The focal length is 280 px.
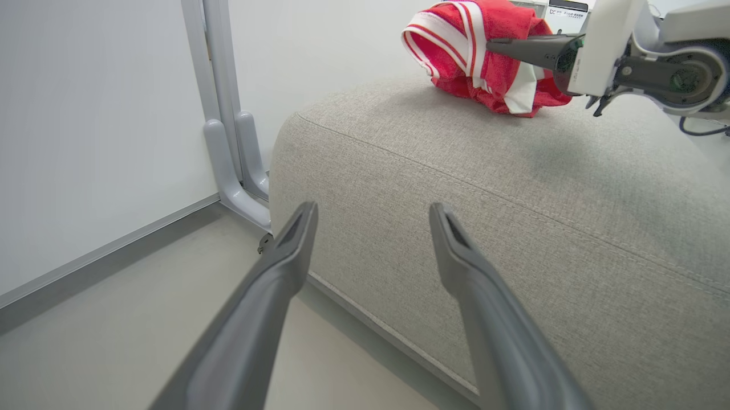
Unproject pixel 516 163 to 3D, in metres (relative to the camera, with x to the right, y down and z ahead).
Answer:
(0.136, -0.030, 0.252)

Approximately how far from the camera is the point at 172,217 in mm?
527

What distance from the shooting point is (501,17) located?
0.822 feet

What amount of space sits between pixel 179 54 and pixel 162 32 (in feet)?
0.121

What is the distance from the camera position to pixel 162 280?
0.486 meters

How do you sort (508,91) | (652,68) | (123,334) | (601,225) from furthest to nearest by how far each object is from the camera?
(123,334) > (508,91) > (601,225) > (652,68)

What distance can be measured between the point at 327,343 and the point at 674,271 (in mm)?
412

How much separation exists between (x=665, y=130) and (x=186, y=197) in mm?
751

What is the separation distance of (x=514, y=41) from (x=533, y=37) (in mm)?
17

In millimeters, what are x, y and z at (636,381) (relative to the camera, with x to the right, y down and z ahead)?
(204, 140, 197)

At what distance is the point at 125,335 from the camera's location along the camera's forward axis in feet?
1.314

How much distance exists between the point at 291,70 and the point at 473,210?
1.819 feet

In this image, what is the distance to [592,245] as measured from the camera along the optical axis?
0.206 meters

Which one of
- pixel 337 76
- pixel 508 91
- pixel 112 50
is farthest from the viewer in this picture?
pixel 337 76

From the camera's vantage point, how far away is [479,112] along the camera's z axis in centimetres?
31.8

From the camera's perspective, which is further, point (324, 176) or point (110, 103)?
point (110, 103)

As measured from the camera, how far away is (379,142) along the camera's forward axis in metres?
0.293

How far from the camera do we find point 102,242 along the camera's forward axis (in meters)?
0.438

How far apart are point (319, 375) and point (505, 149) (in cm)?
38.3

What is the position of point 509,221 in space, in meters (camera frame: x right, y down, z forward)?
(0.118, 0.020, 0.229)

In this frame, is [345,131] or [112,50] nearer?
[345,131]

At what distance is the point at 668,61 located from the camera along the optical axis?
0.564 feet

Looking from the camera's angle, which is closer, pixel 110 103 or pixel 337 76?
pixel 110 103
